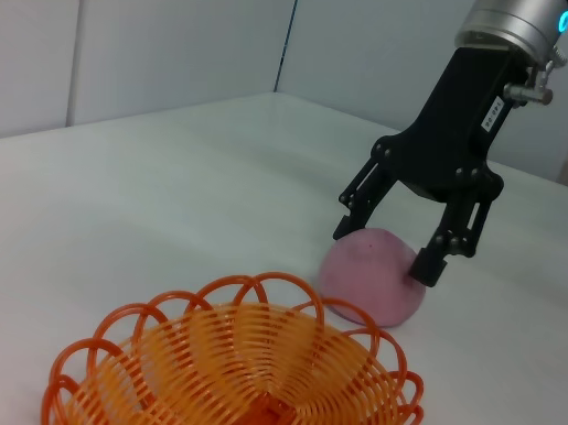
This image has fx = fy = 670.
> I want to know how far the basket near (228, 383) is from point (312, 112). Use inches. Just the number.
22.7
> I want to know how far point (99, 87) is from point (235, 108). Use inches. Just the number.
8.1
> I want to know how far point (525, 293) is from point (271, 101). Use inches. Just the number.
17.8
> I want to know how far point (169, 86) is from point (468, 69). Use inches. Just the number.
15.1
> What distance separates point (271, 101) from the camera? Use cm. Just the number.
84.7
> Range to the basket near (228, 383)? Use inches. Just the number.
11.8
